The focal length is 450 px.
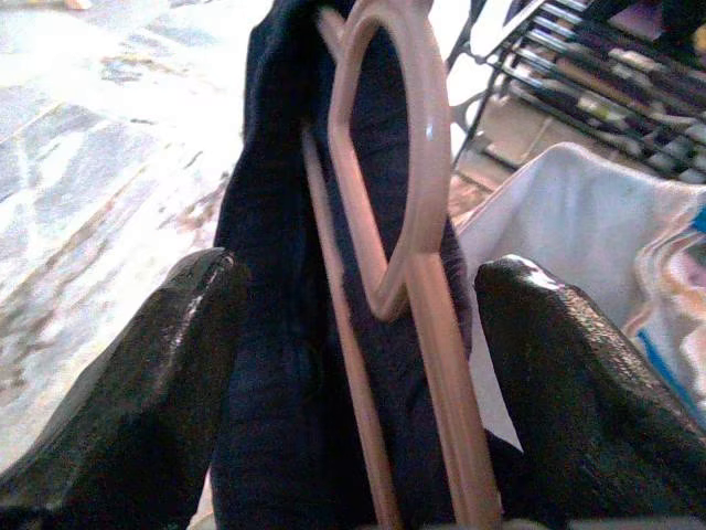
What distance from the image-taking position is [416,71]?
8.7 centimetres

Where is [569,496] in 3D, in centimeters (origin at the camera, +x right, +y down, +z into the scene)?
(3.2, 3.4, 6.5)

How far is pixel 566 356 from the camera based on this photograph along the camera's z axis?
0.221 feet

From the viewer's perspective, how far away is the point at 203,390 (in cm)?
7.2

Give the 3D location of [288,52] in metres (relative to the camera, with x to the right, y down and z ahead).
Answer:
(-0.024, -0.079, 0.166)

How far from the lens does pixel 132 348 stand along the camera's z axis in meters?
0.06

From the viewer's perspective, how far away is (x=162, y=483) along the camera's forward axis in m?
0.06

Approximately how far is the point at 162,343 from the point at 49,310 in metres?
0.95

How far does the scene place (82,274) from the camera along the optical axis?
89.7 centimetres

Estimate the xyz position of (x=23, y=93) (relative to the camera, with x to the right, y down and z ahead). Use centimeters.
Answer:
(-84.7, -44.2, 115.3)

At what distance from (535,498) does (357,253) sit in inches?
2.74

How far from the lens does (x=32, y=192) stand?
98.2 centimetres

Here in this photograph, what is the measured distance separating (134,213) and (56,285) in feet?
0.72

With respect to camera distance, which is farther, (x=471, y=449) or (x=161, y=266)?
(x=161, y=266)

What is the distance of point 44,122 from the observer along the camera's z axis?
111.0cm

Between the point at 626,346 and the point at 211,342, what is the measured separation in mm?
64

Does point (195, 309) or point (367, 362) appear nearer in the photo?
point (195, 309)

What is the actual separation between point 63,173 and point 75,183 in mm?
44

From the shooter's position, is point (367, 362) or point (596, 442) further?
point (367, 362)

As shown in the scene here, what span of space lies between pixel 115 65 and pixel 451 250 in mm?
1496

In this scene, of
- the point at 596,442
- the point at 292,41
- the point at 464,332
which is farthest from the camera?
the point at 292,41

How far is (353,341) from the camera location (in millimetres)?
131

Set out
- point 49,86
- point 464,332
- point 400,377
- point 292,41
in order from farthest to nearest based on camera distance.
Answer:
point 49,86, point 292,41, point 400,377, point 464,332
